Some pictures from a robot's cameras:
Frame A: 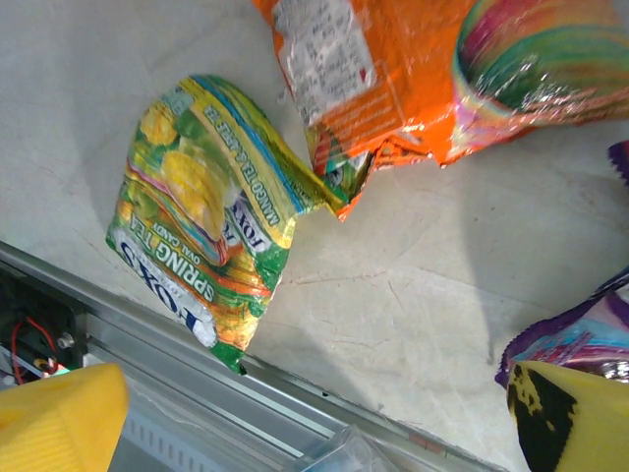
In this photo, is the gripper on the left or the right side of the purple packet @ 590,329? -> Left
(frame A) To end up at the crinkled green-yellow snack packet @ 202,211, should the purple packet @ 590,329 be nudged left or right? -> Left
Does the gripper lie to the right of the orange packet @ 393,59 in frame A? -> Nope
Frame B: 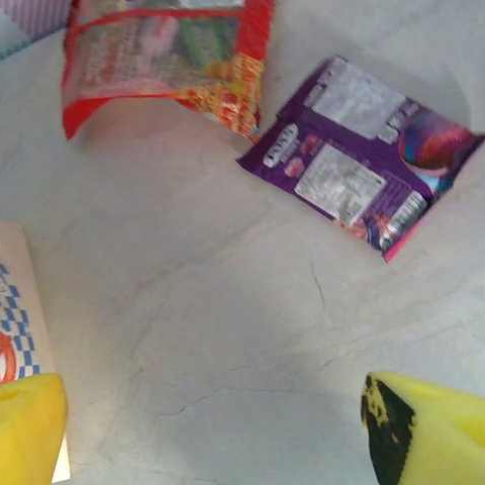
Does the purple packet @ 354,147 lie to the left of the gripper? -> Nope
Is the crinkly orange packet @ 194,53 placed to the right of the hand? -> Nope
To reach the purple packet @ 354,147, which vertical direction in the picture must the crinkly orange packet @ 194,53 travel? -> Down
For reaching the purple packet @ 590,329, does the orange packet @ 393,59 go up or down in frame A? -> Down
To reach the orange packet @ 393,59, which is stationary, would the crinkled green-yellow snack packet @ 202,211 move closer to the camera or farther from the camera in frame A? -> Closer
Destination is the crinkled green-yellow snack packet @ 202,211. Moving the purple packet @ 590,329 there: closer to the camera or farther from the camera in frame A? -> Farther
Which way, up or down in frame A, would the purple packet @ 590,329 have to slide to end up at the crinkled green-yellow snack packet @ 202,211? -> Up
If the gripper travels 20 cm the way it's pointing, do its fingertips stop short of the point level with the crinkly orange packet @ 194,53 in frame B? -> Yep
